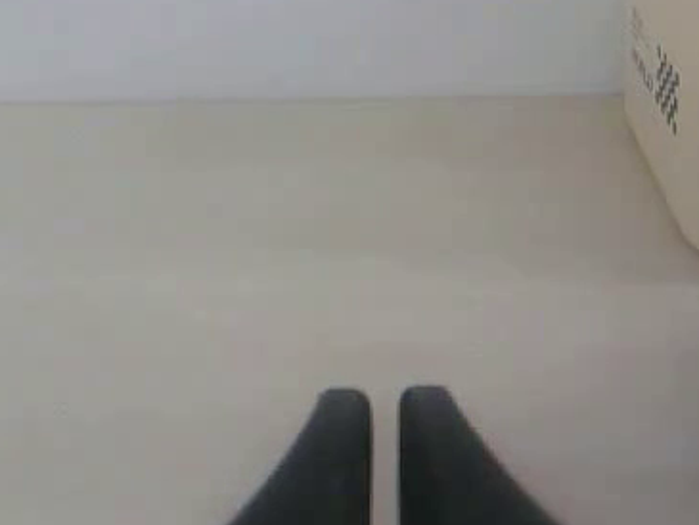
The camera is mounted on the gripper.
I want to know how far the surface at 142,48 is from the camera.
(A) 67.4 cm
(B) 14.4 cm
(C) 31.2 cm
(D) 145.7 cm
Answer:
(A)
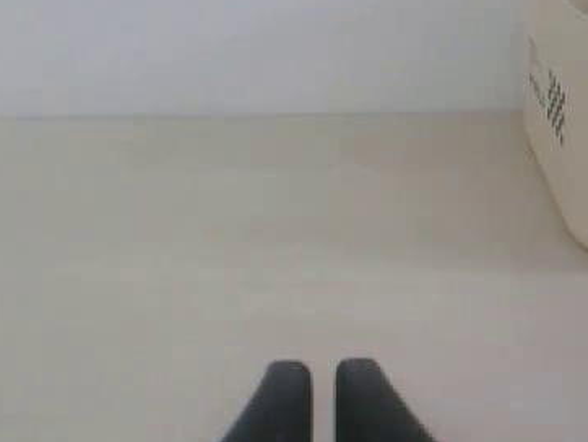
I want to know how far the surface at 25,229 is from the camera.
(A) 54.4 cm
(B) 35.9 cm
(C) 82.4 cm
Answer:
(A)
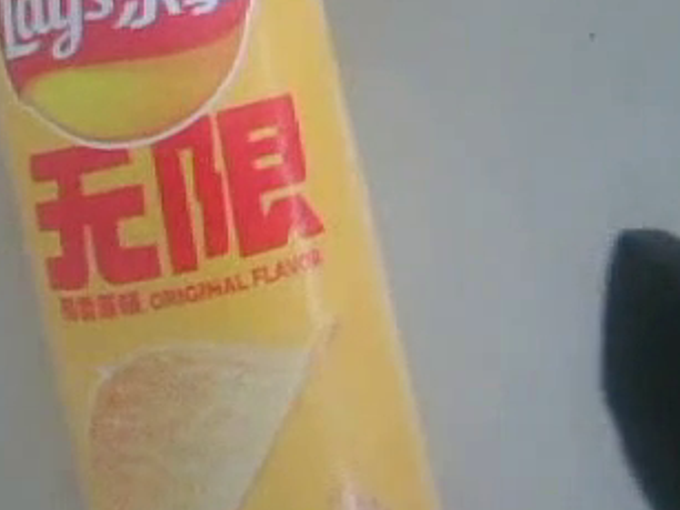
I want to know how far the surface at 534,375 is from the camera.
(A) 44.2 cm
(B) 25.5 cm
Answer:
(B)
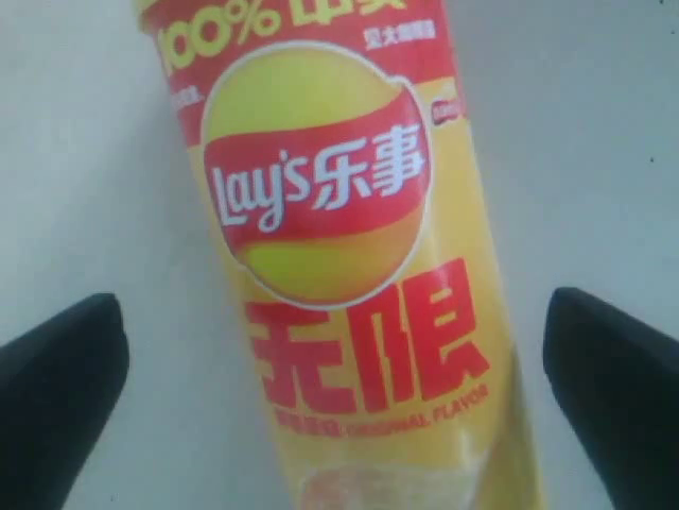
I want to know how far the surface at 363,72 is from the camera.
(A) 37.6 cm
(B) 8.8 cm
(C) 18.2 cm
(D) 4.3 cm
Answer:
(B)
